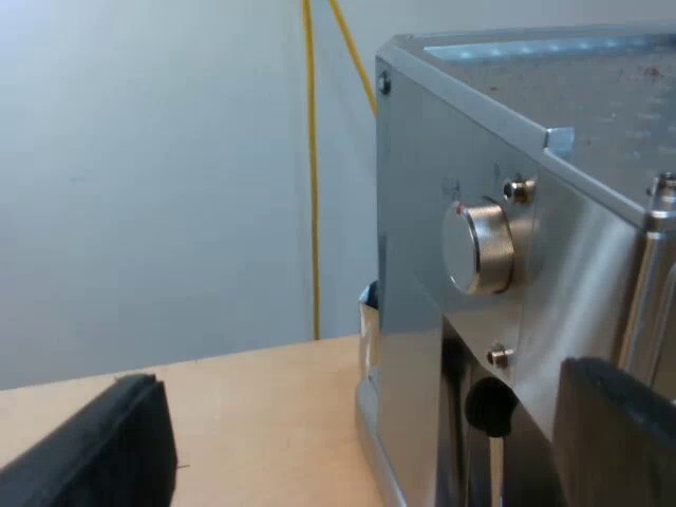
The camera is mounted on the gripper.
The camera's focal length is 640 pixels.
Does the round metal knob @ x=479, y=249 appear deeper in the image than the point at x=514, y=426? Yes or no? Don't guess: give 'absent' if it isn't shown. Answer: No.
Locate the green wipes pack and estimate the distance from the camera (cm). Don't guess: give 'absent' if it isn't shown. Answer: absent
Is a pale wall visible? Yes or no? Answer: Yes.
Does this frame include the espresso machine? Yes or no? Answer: Yes.
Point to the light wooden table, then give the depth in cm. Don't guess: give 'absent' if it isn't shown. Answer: x=254, y=401, 59.7 cm
